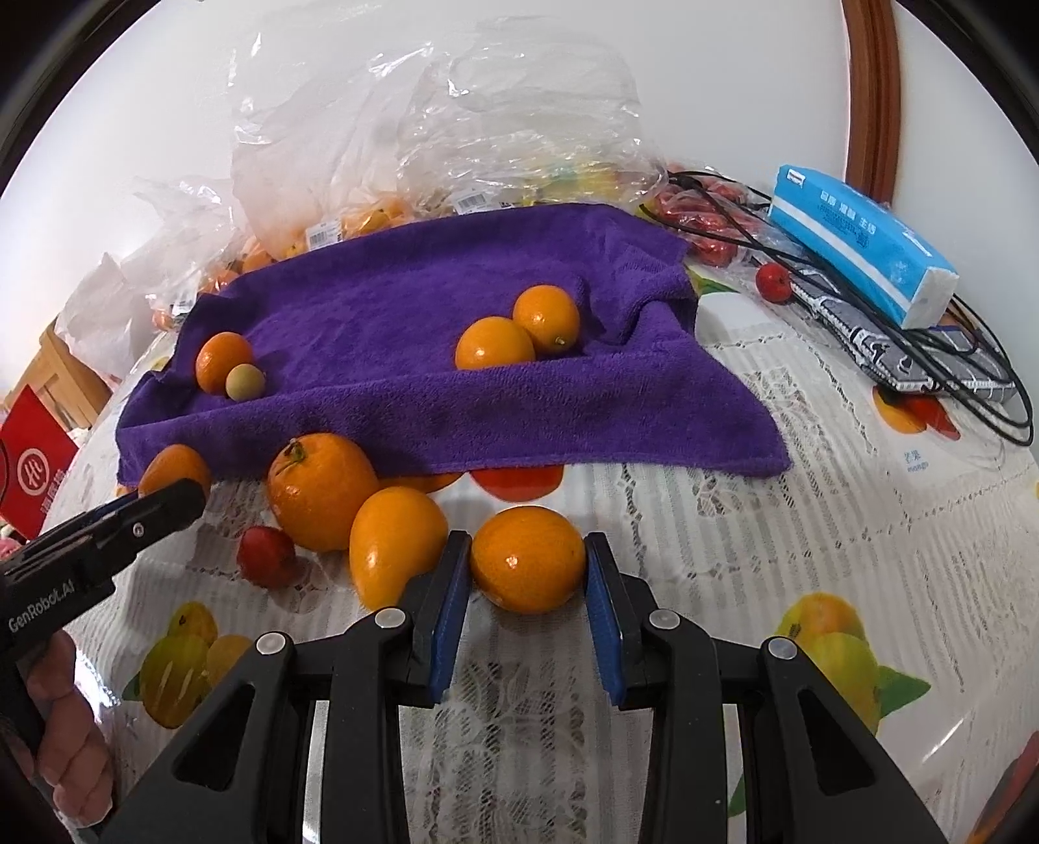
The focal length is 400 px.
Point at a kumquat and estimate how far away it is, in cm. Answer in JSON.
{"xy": [528, 560], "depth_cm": 10.1}
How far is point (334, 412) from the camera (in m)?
0.14
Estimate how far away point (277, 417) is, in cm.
14.2
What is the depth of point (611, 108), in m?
0.19
